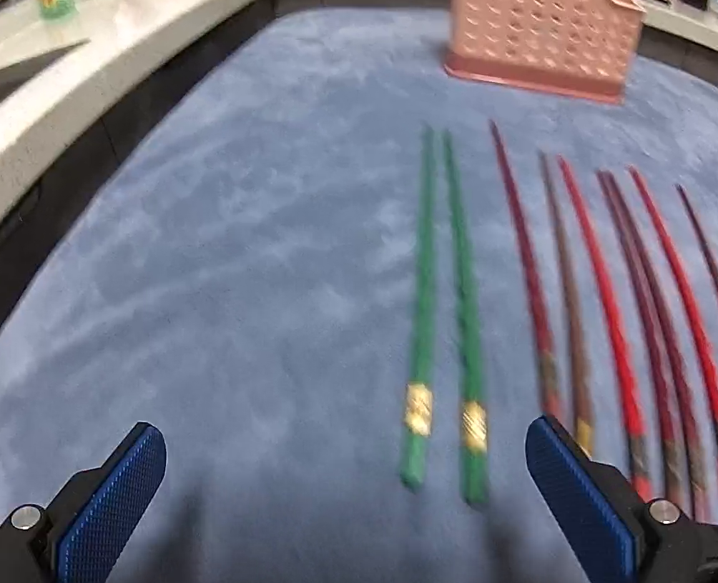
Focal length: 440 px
Relative to the camera, the point at (x=123, y=530) sits at a depth of eight centimetres.
The additional distance from the camera to the point at (x=113, y=173), beyond the point at (x=291, y=456), is twenty-two centimetres.
In camera coordinates, the point at (x=185, y=256) has a depth of twenty-two centimetres.
The depth of the point at (x=212, y=446) is sixteen centimetres.
The point at (x=540, y=237) sits twenty-three centimetres from the camera.
